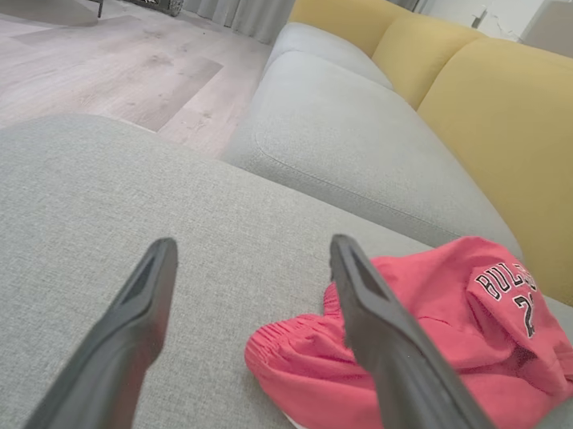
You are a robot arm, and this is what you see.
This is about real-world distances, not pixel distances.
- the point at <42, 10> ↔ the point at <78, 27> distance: 220 mm
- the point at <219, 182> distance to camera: 418 mm
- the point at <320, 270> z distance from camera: 339 mm
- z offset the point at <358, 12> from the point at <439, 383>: 2546 mm
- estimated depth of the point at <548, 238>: 757 mm
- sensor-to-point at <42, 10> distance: 1830 mm
